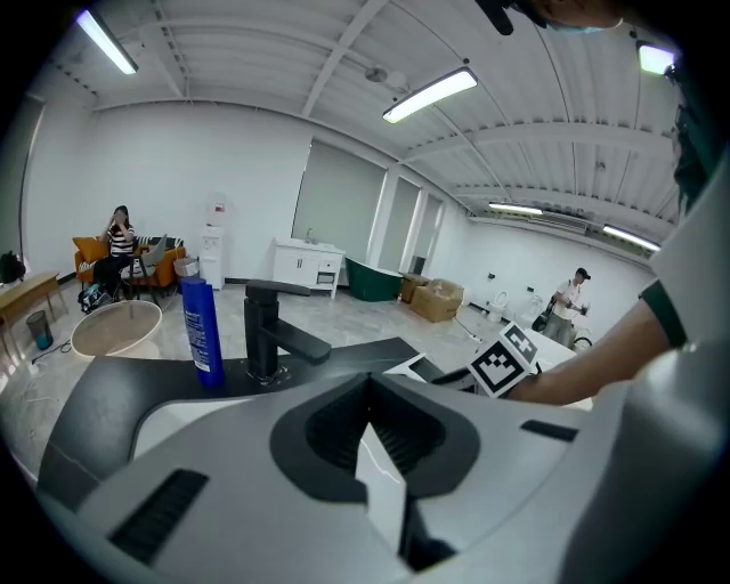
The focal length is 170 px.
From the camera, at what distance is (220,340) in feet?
3.89

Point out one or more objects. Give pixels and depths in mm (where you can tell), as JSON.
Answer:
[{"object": "black faucet", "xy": [268, 334], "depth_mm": 227}, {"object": "blue bottle", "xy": [203, 330]}]

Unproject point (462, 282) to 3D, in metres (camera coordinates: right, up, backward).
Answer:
(2.919, 0.288, -4.804)

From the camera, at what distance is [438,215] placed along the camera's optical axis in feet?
13.01

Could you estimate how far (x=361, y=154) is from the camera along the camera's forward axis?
249.8 cm

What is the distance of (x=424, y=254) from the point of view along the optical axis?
4.21 meters

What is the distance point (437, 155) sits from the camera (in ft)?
8.01

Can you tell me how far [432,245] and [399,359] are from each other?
169.99 inches

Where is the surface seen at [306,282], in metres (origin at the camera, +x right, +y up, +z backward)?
(-0.860, 0.137, -2.397)

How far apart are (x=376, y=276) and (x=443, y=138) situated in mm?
2418

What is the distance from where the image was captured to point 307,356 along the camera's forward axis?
20.6 centimetres

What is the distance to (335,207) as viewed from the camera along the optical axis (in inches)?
106.88

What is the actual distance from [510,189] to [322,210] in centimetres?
356.7

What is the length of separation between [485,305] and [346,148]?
4.80 m

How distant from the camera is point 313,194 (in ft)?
8.05

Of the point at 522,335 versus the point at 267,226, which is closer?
the point at 522,335

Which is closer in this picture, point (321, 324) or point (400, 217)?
point (321, 324)
